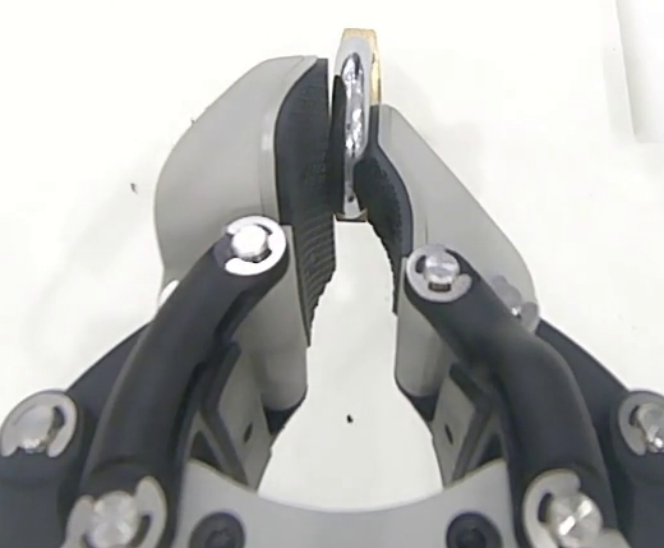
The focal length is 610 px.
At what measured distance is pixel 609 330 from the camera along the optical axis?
0.191m

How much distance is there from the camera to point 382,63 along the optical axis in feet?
0.561

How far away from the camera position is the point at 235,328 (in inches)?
3.37

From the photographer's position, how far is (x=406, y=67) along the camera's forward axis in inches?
6.74

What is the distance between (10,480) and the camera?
2.95 inches

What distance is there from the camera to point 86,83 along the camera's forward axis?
0.570 ft

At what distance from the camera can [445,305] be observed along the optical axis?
8.9cm

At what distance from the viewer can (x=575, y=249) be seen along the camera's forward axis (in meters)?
0.185

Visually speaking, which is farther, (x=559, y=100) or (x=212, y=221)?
(x=559, y=100)

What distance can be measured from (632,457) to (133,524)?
55 millimetres

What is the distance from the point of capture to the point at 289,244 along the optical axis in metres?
0.091

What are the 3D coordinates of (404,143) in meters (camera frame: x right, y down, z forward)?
(0.014, -0.024, 0.115)

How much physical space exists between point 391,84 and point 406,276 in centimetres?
9.8

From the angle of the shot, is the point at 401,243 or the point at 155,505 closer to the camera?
the point at 155,505

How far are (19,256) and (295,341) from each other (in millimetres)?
123

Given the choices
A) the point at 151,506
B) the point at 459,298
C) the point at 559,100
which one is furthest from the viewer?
the point at 559,100

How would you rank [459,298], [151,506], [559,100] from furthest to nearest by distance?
[559,100]
[459,298]
[151,506]

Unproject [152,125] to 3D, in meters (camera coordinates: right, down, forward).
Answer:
(-0.053, -0.043, 0.177)

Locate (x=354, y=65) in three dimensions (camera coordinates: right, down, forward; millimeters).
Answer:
(5, -42, 121)

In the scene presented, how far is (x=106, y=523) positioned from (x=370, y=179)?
2.61 inches

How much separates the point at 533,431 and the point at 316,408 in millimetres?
129

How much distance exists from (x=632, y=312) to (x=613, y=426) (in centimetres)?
12.5

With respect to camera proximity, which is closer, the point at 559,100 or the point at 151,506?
the point at 151,506
